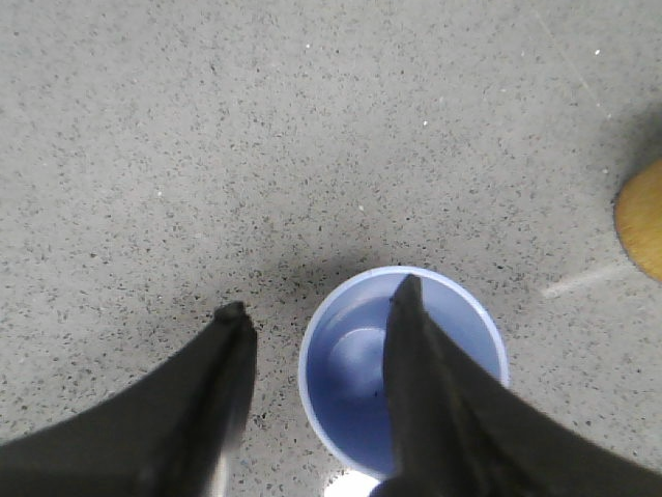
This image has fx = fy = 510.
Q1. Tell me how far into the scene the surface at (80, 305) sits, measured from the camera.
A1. Approx. 29.5 cm

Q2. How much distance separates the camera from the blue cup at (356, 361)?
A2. Approx. 29.3 cm

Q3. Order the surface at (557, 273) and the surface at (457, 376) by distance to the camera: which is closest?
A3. The surface at (457, 376)

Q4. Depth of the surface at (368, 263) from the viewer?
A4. Approx. 30.9 cm

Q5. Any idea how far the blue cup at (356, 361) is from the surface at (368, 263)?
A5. Approx. 5.8 cm

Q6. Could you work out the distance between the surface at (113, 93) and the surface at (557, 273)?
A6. Approx. 30.2 cm

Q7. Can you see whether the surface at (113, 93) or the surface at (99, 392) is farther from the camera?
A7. The surface at (113, 93)

